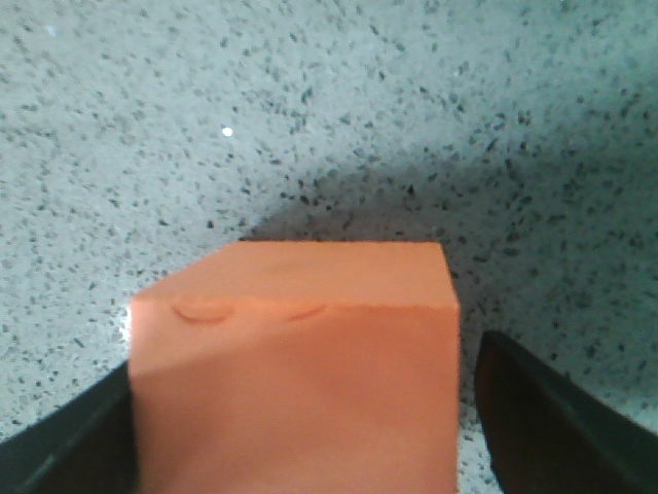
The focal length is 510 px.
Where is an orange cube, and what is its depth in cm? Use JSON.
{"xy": [293, 367], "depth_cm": 9.0}
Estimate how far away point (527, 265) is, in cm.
13.9
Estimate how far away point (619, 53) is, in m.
0.130
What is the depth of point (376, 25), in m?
0.137
